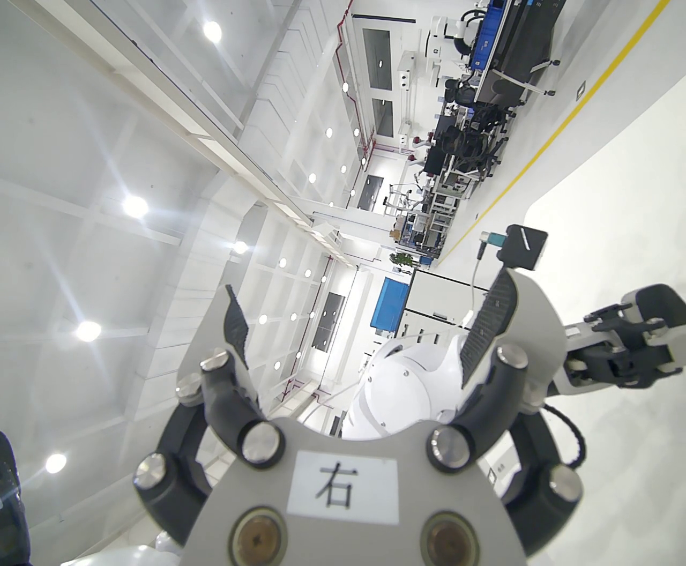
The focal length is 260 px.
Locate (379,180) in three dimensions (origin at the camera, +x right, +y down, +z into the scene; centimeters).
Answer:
(97.6, -258.1, 758.5)

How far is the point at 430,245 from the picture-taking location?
648.3 centimetres

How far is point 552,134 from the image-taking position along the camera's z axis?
2.393m

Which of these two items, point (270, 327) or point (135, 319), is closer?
point (135, 319)

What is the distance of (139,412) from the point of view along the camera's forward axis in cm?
352.2

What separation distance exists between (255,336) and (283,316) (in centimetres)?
105.5

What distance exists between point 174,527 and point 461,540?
0.240 feet

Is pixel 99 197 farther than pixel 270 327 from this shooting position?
No

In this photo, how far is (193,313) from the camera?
4.139 m

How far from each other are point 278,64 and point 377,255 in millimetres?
4871

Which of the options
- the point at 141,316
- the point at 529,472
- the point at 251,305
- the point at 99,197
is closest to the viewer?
the point at 529,472

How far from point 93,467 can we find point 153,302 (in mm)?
2576

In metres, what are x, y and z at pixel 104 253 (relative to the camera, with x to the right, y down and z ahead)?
(-2.862, -0.173, 2.838)

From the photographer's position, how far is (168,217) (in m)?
3.500

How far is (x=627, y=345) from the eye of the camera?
202mm

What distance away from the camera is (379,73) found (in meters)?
6.099

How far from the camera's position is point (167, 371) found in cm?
390.1

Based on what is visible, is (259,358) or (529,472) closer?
(529,472)

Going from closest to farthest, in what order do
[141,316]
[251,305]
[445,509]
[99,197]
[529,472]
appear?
[445,509]
[529,472]
[99,197]
[141,316]
[251,305]

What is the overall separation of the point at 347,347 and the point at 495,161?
561.1 centimetres

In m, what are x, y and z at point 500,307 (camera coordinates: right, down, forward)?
(0.062, 0.016, 0.102)

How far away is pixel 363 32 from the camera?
207.63 inches

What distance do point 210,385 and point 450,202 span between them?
6731 mm
